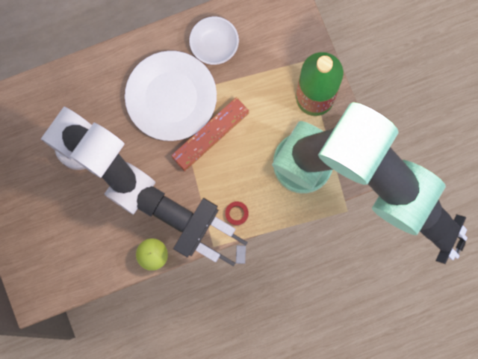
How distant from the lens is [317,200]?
260.0 centimetres

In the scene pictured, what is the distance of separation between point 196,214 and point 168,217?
0.198 ft

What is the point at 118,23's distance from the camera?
3072 mm

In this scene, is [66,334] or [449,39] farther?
[449,39]

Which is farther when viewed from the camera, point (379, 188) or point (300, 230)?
point (300, 230)

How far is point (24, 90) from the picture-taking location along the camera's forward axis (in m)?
2.638

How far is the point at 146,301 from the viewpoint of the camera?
3.413 meters

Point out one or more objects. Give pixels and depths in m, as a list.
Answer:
- bowl (213,40): 2.650 m

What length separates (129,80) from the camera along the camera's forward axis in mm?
2620

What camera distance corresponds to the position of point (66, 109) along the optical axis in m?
2.419

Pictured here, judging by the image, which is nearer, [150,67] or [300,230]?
[150,67]

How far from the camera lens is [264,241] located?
11.282 feet

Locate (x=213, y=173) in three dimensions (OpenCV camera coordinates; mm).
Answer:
(-56, -13, 2609)

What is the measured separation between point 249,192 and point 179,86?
0.288 meters

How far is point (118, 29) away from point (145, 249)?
82.3 cm

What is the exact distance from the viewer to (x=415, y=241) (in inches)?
135.33

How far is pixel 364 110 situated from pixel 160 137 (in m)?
0.666

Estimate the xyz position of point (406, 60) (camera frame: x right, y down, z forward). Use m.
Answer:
(0.506, -0.357, 3.518)
